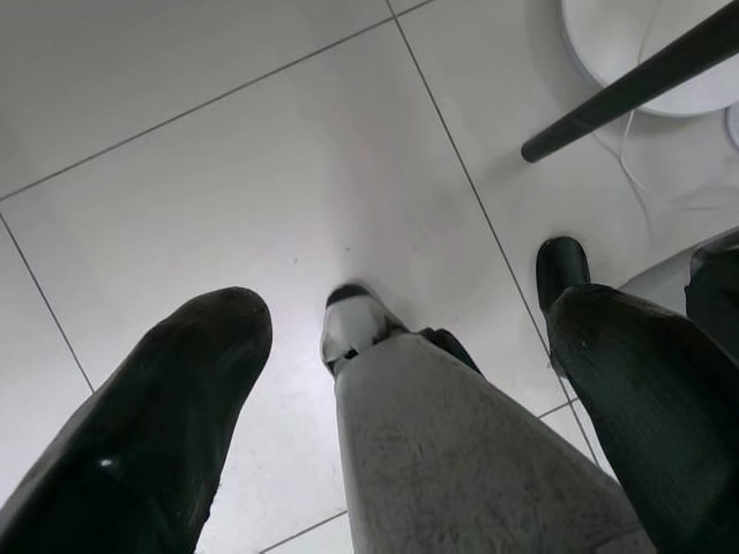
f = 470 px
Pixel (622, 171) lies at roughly 634 mm from the camera.
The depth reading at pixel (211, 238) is 594 mm.
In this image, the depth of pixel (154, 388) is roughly 64 mm.
